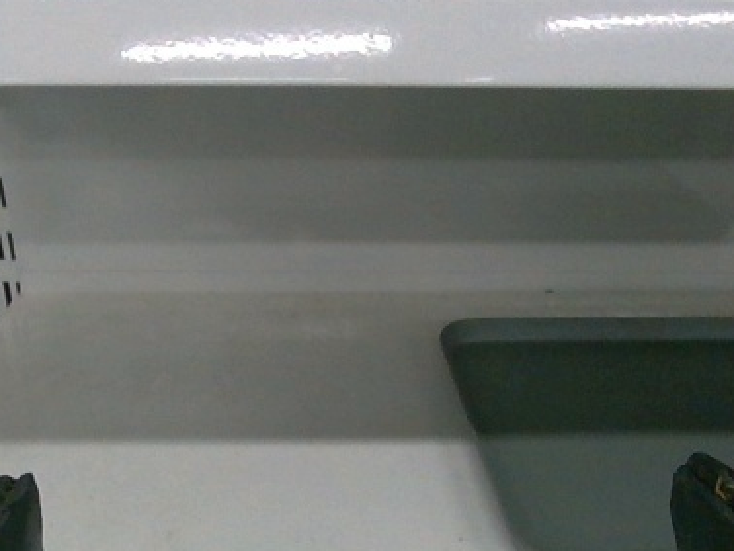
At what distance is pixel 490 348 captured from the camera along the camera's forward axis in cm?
60.7

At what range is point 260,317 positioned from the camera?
0.64 meters

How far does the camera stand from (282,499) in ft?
1.48

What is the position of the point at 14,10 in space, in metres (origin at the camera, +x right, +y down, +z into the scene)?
(-0.116, -0.087, 0.252)

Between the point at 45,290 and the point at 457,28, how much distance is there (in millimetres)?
496

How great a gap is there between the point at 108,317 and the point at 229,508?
243 mm

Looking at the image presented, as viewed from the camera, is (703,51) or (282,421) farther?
(282,421)

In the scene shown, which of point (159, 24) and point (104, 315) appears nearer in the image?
point (159, 24)

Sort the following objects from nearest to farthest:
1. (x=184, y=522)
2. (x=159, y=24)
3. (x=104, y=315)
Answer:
(x=159, y=24)
(x=184, y=522)
(x=104, y=315)

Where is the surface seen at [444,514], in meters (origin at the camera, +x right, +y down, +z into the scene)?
(0.043, 0.137, 0.449)

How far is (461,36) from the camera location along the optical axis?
10.51 inches

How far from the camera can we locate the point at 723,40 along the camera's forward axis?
0.27m

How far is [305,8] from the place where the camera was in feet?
0.85

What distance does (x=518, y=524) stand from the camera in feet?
1.44

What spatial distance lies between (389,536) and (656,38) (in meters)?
0.28

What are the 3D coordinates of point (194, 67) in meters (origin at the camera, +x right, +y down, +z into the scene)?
(-0.058, -0.070, 0.263)

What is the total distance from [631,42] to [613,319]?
41.0 cm

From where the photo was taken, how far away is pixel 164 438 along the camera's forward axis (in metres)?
0.49

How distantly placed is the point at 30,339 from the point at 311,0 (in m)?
0.43

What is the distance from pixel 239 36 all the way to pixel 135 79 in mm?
38

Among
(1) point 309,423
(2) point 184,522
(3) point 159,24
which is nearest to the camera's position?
(3) point 159,24

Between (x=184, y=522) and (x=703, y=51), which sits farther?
(x=184, y=522)

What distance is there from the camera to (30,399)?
1.712ft
